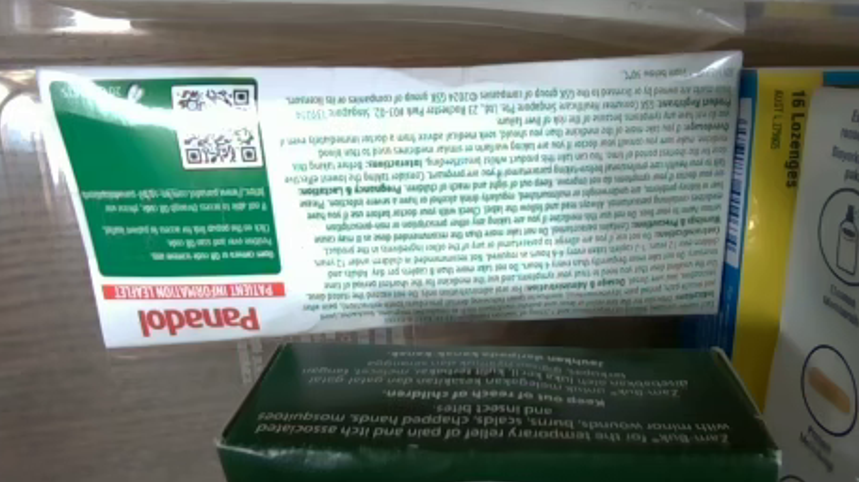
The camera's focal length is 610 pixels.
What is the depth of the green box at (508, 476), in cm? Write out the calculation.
Physical span ≈ 6.0 cm
Opposite edges: (226, 476), (775, 476)
Span in pixels = 775 - 226 = 549 px
Depth = focal length × physical span / span in pixels = 610 × 6.0 / 549 = 6.7 cm
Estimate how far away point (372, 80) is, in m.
0.10
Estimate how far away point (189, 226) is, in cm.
10.8
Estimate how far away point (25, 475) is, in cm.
15.2
